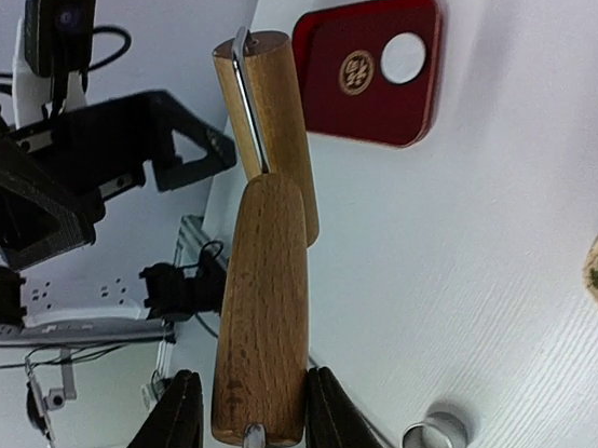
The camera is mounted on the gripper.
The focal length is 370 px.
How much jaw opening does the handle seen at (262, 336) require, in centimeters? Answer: I'd estimate 2.3 centimeters.
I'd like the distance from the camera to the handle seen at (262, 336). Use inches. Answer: The depth is 3.4 inches.
